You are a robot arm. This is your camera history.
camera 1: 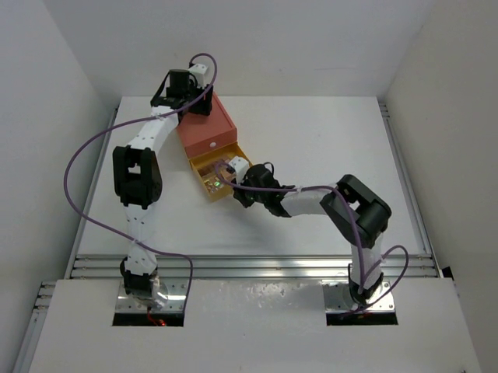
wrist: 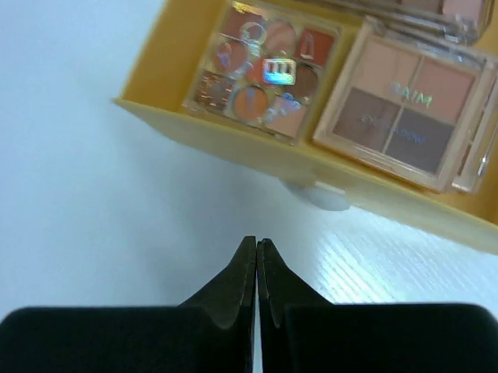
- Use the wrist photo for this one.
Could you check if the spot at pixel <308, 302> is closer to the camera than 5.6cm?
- No.
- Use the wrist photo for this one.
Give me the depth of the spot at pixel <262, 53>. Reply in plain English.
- Measured from the camera, the spot at pixel <262, 53> is 19.4cm away.
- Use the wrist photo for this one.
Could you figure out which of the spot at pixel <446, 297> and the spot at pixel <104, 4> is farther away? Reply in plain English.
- As for the spot at pixel <446, 297> and the spot at pixel <104, 4>, the farther away is the spot at pixel <104, 4>.
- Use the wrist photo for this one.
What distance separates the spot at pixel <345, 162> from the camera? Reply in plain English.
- The spot at pixel <345, 162> has a depth from the camera of 18.1cm.
